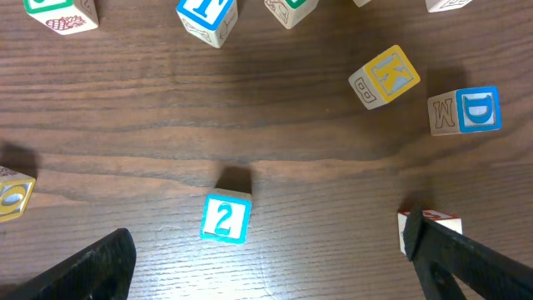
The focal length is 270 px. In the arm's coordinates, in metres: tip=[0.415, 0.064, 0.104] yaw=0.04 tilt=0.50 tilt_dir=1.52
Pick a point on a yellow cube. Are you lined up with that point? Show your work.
Yellow cube: pixel (17, 183)
Where the gripper would land: (257, 205)
Error right in the image ≈ -0.164 m
Error up in the image ≈ 0.017 m
Image right, in the arm's axes = (cos(yaw), sin(yaw)) = (cos(0.04), sin(0.04)) = (0.999, 0.040)
Image up, in the arm's axes = (-sin(yaw), cos(yaw)) = (-0.040, 0.999)
Move = error right × image right + error up × image up = -0.164 × (0.999, 0.040) + 0.017 × (-0.040, 0.999) = (-0.165, 0.010) m
Goal = tip + move = (0.415, 0.064) + (-0.165, 0.010) = (0.250, 0.074) m
Length of the move = √((-0.165)² + 0.010²) = 0.165 m
Lined up (within 0.02 m)? 0.165 ≥ 0.02, so no
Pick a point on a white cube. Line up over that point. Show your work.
White cube: pixel (446, 217)
Where the gripper would land: (257, 205)
Error right in the image ≈ 0.130 m
Error up in the image ≈ -0.006 m
Image right, in the arm's axes = (cos(yaw), sin(yaw)) = (cos(0.04), sin(0.04)) = (0.999, 0.040)
Image up, in the arm's axes = (-sin(yaw), cos(yaw)) = (-0.040, 0.999)
Move = error right × image right + error up × image up = 0.130 × (0.999, 0.040) + (-0.006) × (-0.040, 0.999) = (0.130, -0.001) m
Goal = tip + move = (0.415, 0.064) + (0.130, -0.001) = (0.545, 0.063) m
Length of the move = √(0.130² + (-0.001)²) = 0.130 m
Already lined up (within 0.02 m)? 0.130 ≥ 0.02, so no
